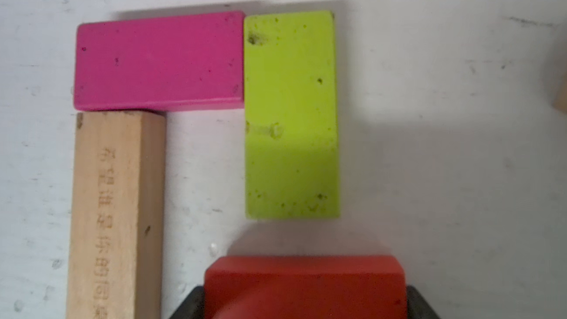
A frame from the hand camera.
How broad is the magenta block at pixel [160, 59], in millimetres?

29 mm

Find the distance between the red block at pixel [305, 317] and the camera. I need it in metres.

0.084 m

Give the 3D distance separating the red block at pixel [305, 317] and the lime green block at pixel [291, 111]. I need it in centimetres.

5.6 cm

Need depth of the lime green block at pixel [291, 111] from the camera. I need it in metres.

0.092 m

